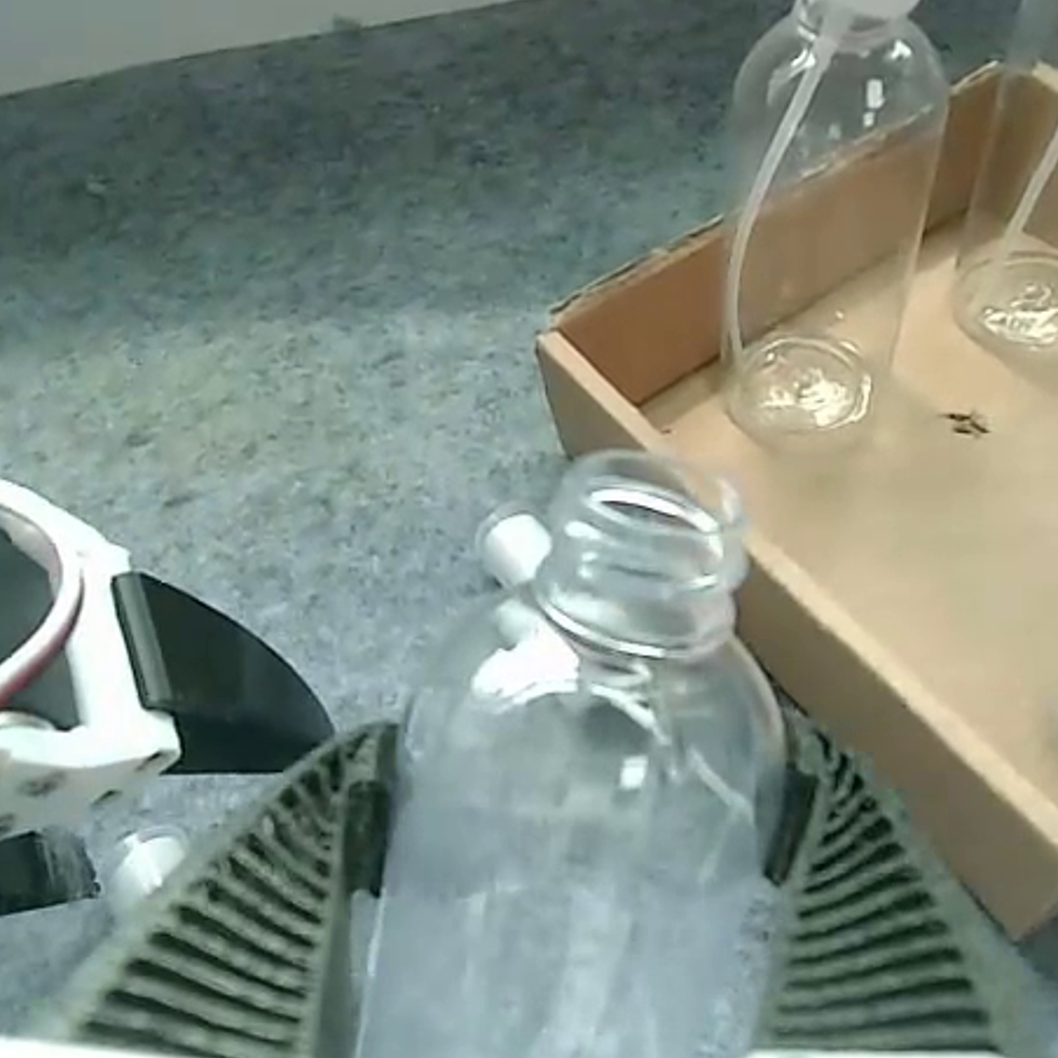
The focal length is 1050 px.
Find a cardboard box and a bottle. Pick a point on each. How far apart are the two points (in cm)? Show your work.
Cardboard box: pixel (1033, 614), depth ≈ 22.9 cm
Bottle: pixel (841, 83), depth ≈ 19.4 cm
Offset across the image ≈ 11.2 cm
Depth offset = 22.9 - 19.4 = 3.5 cm
Total distance = √(offset across the image² + depth offset²) = √(11.2² + 3.5²) = 11.7 cm
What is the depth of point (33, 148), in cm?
37.5
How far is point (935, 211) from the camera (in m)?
0.294
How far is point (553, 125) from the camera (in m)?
0.348
